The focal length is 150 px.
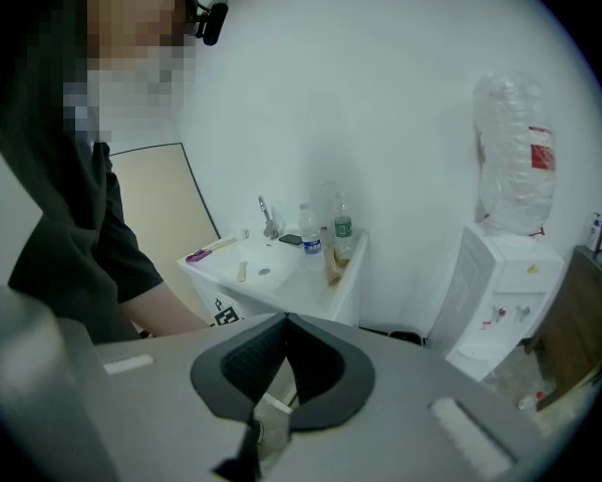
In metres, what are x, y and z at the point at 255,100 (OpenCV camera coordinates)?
(-0.244, -0.782, 0.641)

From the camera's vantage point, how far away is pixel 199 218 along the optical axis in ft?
4.10

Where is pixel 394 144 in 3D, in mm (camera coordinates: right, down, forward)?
(363, -368, 473)

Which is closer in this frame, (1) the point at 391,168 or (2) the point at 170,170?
(1) the point at 391,168

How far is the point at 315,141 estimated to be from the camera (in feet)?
2.01

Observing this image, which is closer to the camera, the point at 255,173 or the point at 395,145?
the point at 395,145

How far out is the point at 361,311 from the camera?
0.90 m

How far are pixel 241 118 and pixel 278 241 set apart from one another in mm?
787

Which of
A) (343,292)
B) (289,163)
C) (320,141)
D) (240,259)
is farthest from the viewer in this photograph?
(240,259)

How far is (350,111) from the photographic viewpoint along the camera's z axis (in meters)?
0.49

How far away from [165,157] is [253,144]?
1031mm

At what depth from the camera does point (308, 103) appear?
54.5cm

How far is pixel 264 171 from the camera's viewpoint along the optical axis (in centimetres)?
81.7

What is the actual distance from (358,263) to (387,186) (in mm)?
343

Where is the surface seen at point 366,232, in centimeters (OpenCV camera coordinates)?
(30.3, -3.9, 67.1)

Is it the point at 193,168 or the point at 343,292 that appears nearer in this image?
the point at 343,292

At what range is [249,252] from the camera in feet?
3.10

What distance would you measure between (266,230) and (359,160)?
58.0 centimetres

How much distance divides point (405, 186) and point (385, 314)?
736 mm

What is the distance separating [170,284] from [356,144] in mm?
1615

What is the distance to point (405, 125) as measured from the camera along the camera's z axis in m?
0.42

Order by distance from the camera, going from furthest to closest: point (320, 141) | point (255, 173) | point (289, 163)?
point (255, 173)
point (289, 163)
point (320, 141)

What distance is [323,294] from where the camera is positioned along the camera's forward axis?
0.40 metres
